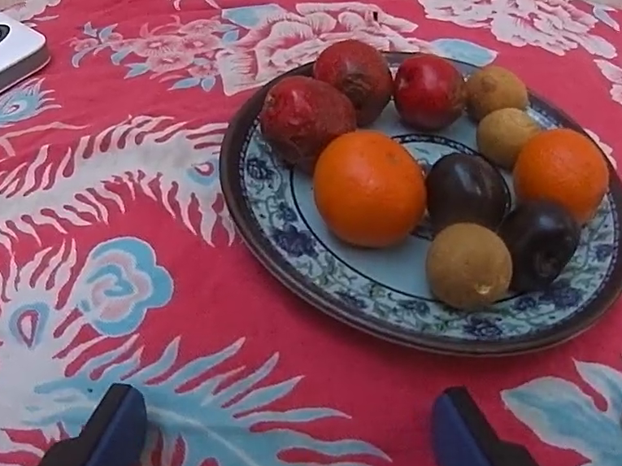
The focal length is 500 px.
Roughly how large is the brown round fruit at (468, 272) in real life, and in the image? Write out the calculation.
Physical span ≈ 2.4 cm
Edge pixels: (468, 223), (468, 311)
Span in the image = 311 - 223 = 88 px
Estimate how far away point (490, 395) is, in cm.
12.4
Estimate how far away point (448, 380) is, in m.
0.13
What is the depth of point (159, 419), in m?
0.12
